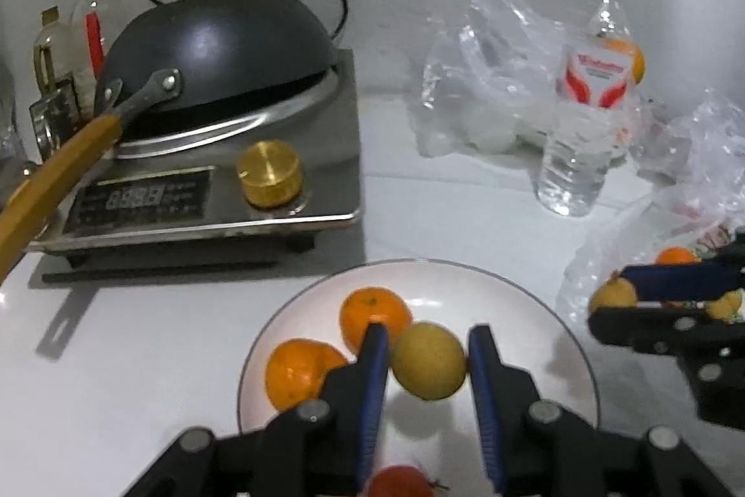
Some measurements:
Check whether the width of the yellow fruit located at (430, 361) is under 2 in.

yes

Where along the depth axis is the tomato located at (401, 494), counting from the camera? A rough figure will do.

5 in

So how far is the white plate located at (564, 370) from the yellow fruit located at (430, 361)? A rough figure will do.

5 in

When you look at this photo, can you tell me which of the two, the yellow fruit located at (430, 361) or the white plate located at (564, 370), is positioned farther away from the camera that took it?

the white plate

